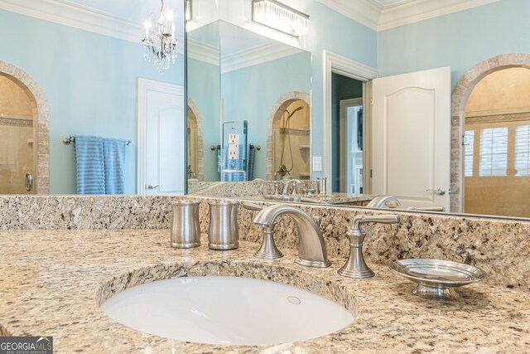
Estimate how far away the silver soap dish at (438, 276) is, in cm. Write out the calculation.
Endpoints: (390, 266), (485, 276)
True span ≈ 18.7 cm
Apparent span = sqrt((485 - 390)^2 + (276 - 266)^2) = 96 px
Focal length ≈ 360 px
Distance = focal length * true span / apparent span = 360 * 18.7 / 96 = 70.1 cm
